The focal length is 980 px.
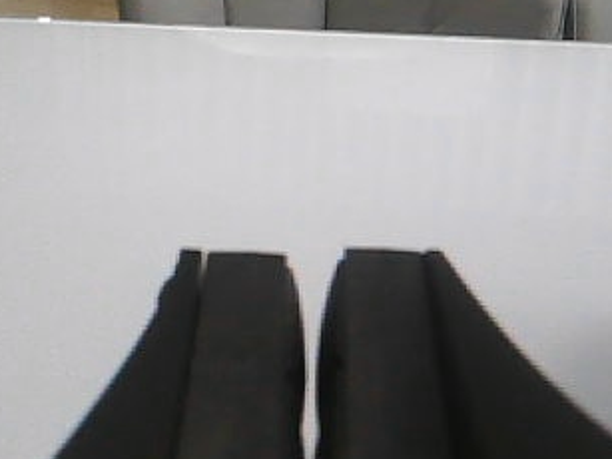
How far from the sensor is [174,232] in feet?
1.758

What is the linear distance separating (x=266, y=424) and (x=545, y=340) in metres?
0.391

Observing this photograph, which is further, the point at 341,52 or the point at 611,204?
the point at 341,52

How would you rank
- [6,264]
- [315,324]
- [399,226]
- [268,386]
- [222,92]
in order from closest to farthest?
[268,386] < [315,324] < [6,264] < [399,226] < [222,92]

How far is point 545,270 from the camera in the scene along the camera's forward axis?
51.6 cm

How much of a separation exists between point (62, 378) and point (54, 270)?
0.277 ft

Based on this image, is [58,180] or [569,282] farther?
[58,180]

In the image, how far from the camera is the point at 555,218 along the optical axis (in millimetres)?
568

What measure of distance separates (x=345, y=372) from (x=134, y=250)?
43.2 centimetres

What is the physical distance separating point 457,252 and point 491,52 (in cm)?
33.5

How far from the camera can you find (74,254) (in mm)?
511

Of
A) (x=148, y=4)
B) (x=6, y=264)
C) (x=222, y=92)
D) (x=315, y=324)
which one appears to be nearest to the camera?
(x=315, y=324)

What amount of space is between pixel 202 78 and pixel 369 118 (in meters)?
0.138

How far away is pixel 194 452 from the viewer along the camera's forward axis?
83mm

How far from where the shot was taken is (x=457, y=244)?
53.6 cm

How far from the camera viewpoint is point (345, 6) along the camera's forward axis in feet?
3.546

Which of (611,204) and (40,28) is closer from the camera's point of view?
(611,204)

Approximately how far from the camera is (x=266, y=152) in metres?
0.628

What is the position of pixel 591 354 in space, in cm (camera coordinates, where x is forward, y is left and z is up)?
(45.0, -12.7, -5.4)

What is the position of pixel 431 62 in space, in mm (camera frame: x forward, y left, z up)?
(789, -103, 135)

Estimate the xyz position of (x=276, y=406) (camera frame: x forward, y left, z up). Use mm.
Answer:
(88, 3, -15)

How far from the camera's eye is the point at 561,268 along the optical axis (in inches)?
20.42

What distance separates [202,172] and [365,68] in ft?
0.733
